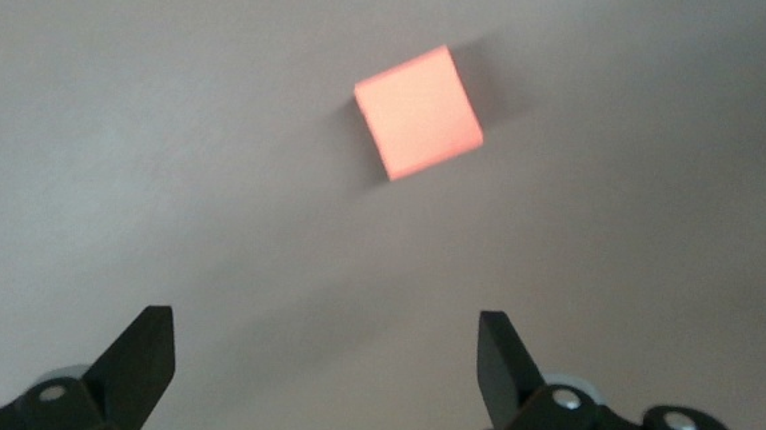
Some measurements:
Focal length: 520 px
**the orange block how wide
I need it in centimeters. Leave out the unit.**
5.8

